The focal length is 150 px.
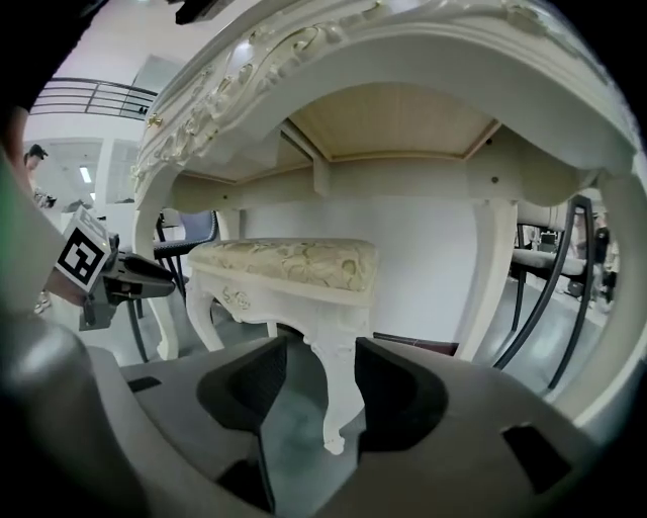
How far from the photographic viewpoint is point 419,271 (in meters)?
0.439

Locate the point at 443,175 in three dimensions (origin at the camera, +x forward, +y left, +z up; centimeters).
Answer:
(31.5, -32.7, 23.4)

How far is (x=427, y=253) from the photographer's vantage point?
1.364ft

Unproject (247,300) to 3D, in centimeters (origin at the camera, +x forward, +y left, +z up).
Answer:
(20.0, 10.4, -5.4)

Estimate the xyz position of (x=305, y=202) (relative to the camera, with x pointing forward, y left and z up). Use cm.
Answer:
(51.8, 5.5, 21.1)

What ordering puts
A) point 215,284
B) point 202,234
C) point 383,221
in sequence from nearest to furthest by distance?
point 215,284 → point 383,221 → point 202,234

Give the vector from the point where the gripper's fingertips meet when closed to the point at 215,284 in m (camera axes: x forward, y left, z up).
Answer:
(0.126, 0.174, 0.015)

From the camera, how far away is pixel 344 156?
13.04 inches

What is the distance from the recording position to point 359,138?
0.831ft

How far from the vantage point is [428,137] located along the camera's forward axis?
0.668 ft

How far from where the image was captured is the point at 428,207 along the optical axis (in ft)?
1.234

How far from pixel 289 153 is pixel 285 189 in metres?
0.186

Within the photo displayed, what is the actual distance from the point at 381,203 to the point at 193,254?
49.7 centimetres

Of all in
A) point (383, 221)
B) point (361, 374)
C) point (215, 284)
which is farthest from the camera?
point (383, 221)

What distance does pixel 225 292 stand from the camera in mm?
221

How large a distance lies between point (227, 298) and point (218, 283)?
31 mm

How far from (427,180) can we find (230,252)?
48.2 centimetres

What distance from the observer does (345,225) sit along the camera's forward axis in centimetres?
49.6

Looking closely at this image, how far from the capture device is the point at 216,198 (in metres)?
0.505

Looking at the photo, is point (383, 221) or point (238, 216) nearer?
point (383, 221)

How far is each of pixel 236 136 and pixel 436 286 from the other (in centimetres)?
59.1

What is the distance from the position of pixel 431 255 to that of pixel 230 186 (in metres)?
0.762

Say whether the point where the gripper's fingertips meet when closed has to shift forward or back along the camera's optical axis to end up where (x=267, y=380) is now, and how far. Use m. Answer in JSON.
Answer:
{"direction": "back", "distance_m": 0.038}

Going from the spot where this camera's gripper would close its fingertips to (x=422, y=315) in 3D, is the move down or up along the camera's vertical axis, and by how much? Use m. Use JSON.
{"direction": "down", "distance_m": 0.129}

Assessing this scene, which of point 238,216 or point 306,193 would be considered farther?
point 238,216

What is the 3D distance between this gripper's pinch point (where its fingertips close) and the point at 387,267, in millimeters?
433
